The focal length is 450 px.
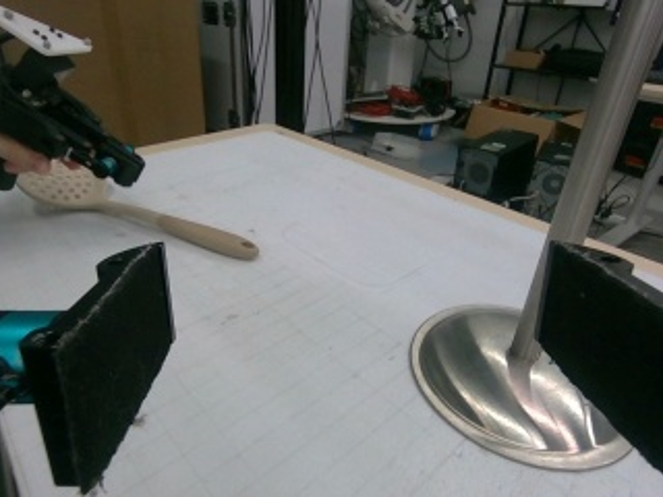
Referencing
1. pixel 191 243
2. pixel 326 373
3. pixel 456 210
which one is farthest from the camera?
pixel 456 210

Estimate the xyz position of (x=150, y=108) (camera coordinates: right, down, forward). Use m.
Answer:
(-0.822, -0.635, 1.993)

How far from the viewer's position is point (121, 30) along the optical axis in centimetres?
180.2

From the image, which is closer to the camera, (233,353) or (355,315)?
(233,353)

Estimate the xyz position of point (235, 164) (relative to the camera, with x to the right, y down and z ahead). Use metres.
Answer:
(-0.141, -0.123, 0.651)

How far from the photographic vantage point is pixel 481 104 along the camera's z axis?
2827 millimetres

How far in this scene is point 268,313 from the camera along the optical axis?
0.360 meters

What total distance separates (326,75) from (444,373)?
247.1 centimetres

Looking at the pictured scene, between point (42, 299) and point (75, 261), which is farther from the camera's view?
point (75, 261)

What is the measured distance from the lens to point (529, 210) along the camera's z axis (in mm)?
1803

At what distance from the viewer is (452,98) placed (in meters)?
3.377

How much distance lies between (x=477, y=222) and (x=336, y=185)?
0.186 m

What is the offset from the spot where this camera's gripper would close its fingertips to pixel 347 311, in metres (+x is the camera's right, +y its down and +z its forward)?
(0.010, 0.045, 0.255)

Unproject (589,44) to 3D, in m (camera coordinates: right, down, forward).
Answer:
(1.593, -1.265, 2.858)

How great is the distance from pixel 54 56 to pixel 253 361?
0.296 m

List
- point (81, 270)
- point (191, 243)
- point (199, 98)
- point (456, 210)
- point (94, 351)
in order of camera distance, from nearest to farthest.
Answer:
point (94, 351) < point (81, 270) < point (191, 243) < point (456, 210) < point (199, 98)

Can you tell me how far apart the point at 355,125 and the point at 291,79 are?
1.640 meters

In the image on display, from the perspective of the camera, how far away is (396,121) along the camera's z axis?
2919 mm

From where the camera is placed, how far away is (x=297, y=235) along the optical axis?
0.474 meters

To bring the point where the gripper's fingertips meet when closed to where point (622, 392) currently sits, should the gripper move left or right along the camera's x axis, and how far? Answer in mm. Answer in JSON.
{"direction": "right", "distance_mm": 47}

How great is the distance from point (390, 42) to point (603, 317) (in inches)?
133.36

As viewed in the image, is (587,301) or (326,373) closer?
(587,301)

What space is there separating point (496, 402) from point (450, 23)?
3.400 meters

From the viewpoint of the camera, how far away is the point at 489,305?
38.3 cm

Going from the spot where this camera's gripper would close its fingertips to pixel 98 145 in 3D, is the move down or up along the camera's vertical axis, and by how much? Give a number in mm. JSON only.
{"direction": "up", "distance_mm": 100}

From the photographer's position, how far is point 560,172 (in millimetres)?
1664

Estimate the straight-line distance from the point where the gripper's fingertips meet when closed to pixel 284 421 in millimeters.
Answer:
189
